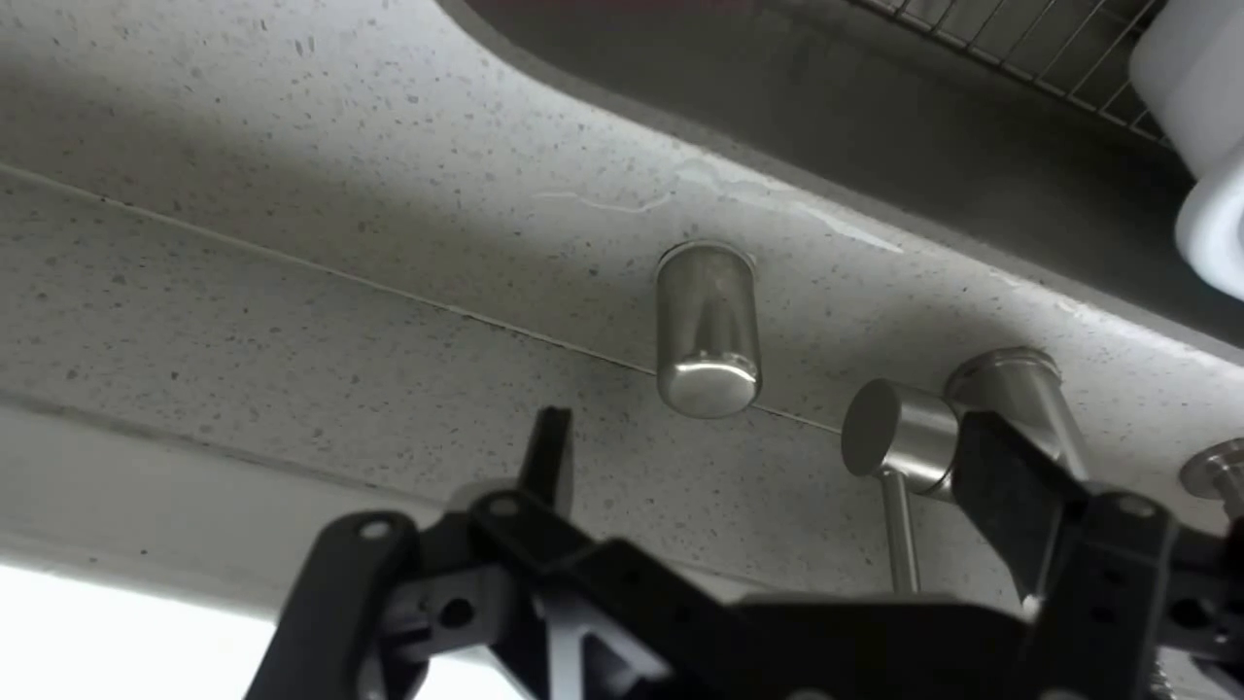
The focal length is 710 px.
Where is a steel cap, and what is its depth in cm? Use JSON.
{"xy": [708, 332], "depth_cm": 27.7}
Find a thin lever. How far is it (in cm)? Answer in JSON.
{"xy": [900, 529], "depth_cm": 28.3}
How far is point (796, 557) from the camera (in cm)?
32.8
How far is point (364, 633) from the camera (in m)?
0.085
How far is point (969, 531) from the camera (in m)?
0.384
